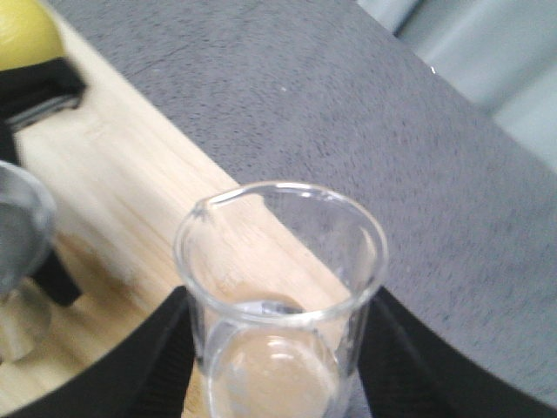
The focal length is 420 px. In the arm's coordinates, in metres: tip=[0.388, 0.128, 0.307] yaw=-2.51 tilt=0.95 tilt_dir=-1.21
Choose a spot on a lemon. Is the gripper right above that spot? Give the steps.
Lemon: at (30, 37)
Where the gripper would land: (284, 315)
Offset right in the image ≈ -0.118 m
Offset up in the image ≈ 0.184 m
Image right, in the arm's axes = (cos(yaw), sin(yaw)) = (cos(-2.51), sin(-2.51)) = (-0.807, -0.590)
Image up, in the arm's axes = (-sin(yaw), cos(yaw)) = (0.590, -0.807)
Move = offset right × image right + offset up × image up = -0.118 × (-0.807, -0.590) + 0.184 × (0.590, -0.807) = (0.204, -0.079) m
Target = tip + move = (0.388, 0.128) + (0.204, -0.079) = (0.592, 0.049) m
Length of the move = √(0.204² + (-0.079)²) = 0.219 m
Lined up (within 0.02 m)? 0.219 ≥ 0.02, so no
